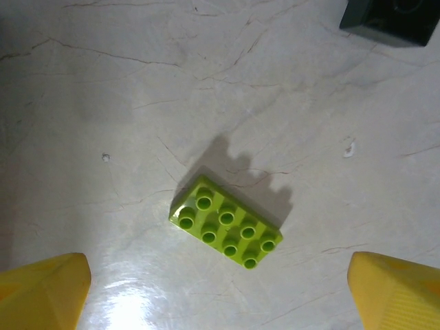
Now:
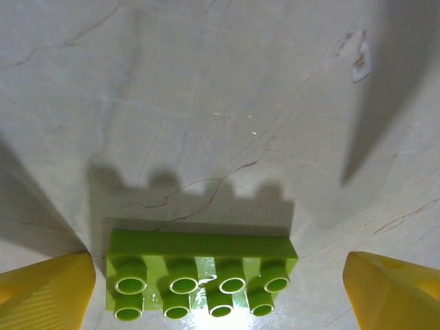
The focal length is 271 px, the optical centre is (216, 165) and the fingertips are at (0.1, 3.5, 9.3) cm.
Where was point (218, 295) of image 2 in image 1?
[233, 240]
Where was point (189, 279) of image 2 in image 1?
[232, 215]
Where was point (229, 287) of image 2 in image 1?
[245, 234]
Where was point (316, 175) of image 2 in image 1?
[309, 196]
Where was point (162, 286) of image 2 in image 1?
[208, 218]
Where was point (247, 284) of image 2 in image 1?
[250, 241]
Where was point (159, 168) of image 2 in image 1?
[246, 153]
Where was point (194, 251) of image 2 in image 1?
[239, 204]
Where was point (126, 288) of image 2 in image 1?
[200, 205]
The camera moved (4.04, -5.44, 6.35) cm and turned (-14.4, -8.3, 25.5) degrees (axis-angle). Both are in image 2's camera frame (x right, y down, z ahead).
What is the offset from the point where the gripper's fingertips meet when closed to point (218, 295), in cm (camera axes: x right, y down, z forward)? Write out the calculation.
Match in image 1: (233, 240)
Lens distortion: small
Without the rotation = (233, 240) rotated by (14.4, 8.3, -25.5) degrees = (287, 150)
Parallax in y = 150 - 295 = -145 px
Pixels from centre = 150 - 165 = -15 px
Depth = (focal length * move down - pixels from centre * move ahead) / parallax = (271 * (-5.44) - (-15) * 6.35) / (-145) = (-1474.24 - (-95.25)) / (-145) = -1378.99 / (-145) = 9.5 cm
Right of the camera = (x - centre x) * depth / focal length = (218 - 216) * 9.5 / 271 = 0.1 cm
Down from the camera = (y - centre y) * depth / focal length = (295 - 165) * 9.5 / 271 = 4.6 cm
From the fingertips = (right, down, depth) - fingertips = (0.1, 4.6, 9.5) - (0.1, 3.5, 9.3) = (0.0, 1.1, 0.2) cm
Between the fingers? maybe
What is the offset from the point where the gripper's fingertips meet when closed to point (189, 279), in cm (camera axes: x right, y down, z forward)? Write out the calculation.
Match in image 1: (232, 215)
Lens distortion: small
Without the rotation = (232, 215) rotated by (14.4, 8.3, -25.5) degrees = (276, 128)
Parallax in y = 128 - 279 = -151 px
Pixels from centre = 128 - 165 = -37 px
Depth = (focal length * move down - pixels from centre * move ahead) / parallax = (271 * (-5.44) - (-37) * 6.35) / (-151) = (-1474.24 - (-234.95)) / (-151) = -1239.29 / (-151) = 8.2 cm
Right of the camera = (x - centre x) * depth / focal length = (189 - 216) * 8.2 / 271 = -0.8 cm
Down from the camera = (y - centre y) * depth / focal length = (279 - 165) * 8.2 / 271 = 3.4 cm
From the fingertips = (right, down, depth) - fingertips = (-0.8, 3.4, 8.2) - (0.1, 3.5, 9.3) = (-0.9, -0.1, -1.1) cm
Between the fingers? yes
